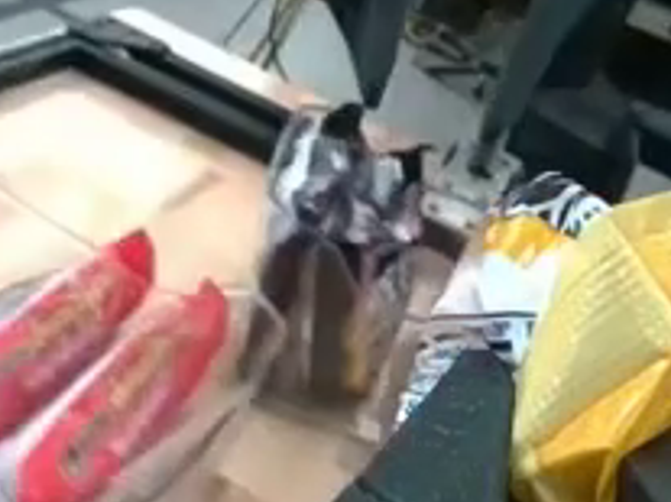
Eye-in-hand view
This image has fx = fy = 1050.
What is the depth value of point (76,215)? 62.1 centimetres
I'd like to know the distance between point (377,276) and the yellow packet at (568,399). 42.8 centimetres
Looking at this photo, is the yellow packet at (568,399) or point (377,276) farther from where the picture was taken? point (377,276)
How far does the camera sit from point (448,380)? 9.8 centimetres
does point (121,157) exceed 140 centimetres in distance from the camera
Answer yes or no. no
